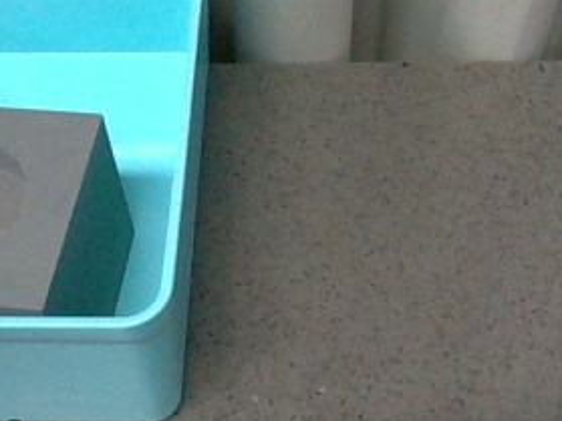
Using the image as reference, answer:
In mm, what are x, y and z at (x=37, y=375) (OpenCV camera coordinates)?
(-85, 58, 275)

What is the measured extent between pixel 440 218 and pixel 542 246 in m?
0.050

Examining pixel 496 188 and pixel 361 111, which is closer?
pixel 496 188

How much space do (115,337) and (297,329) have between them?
0.121 metres

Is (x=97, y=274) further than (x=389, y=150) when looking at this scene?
No

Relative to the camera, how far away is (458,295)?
1.185ft

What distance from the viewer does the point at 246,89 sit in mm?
443

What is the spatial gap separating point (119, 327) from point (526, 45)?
12.15 inches

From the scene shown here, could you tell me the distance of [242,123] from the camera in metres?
0.427

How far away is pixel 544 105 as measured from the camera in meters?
0.436

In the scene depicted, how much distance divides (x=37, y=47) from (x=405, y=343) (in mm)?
265

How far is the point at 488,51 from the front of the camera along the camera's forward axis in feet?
1.505

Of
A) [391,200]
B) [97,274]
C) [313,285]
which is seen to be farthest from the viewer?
[391,200]

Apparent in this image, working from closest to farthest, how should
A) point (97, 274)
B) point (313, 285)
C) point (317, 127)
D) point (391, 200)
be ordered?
point (97, 274), point (313, 285), point (391, 200), point (317, 127)

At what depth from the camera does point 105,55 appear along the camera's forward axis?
0.456 metres

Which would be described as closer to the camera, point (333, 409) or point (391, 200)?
point (333, 409)

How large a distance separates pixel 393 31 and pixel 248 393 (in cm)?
24.8

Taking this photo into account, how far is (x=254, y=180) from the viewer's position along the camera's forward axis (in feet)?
1.323

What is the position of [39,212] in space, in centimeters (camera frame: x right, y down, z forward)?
(-8.7, 0.1, 28.8)

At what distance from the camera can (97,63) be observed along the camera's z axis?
0.453m

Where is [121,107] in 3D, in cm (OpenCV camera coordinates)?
(-8.5, -5.4, 43.2)

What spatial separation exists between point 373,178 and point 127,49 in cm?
16.0

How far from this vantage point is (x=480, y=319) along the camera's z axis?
35.4 cm
